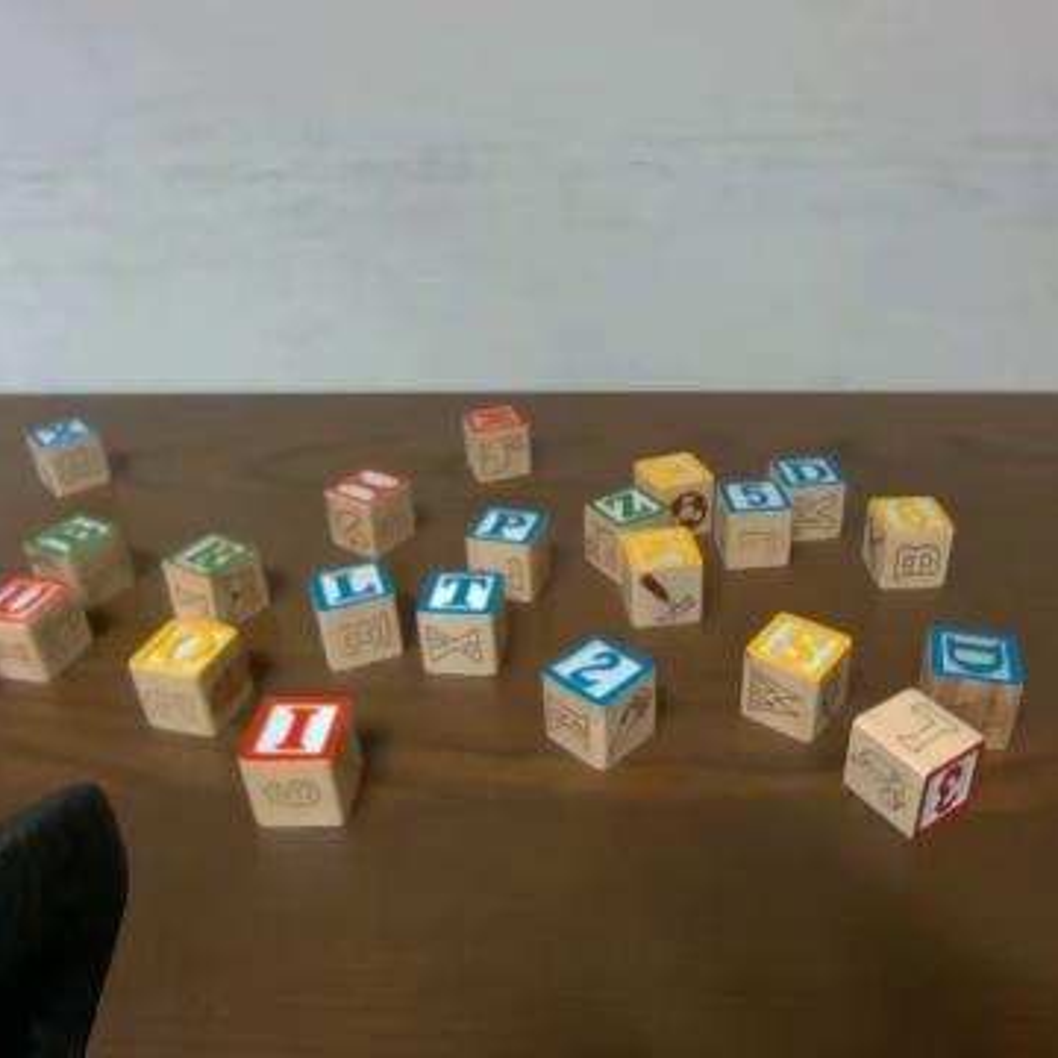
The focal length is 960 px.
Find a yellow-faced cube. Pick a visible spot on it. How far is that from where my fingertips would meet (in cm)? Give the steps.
Where the fingertips would meet: at (593, 874), depth ≈ 9.5 cm
Yellow-faced cube: at (797, 656), depth ≈ 34.3 cm
Ahead = object depth - fingertip depth = 34.3 - 9.5 = 24.8 cm
Right of the fingertips ≈ 7.3 cm
Down from the fingertips ≈ 1.3 cm
Distance = √(ahead² + right² + down²) = √(24.8² + 7.3² + 1.3²) = 25.9 cm
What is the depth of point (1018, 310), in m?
0.59
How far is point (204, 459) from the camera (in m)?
0.55
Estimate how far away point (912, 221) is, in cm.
56.6
